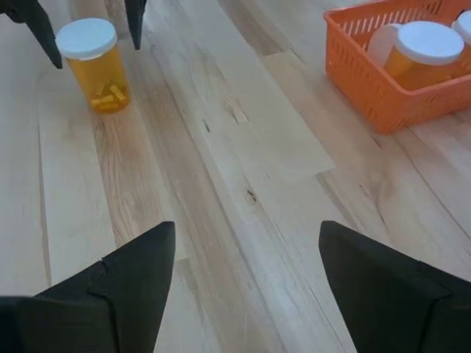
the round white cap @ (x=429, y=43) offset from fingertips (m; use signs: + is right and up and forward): (0.14, 0.07, 0.16)
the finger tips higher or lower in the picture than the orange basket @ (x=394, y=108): lower
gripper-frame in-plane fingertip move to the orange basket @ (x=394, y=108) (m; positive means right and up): (0.12, 0.02)
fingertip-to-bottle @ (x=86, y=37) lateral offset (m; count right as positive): -0.11
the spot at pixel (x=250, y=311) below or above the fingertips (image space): below
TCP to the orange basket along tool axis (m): 0.14
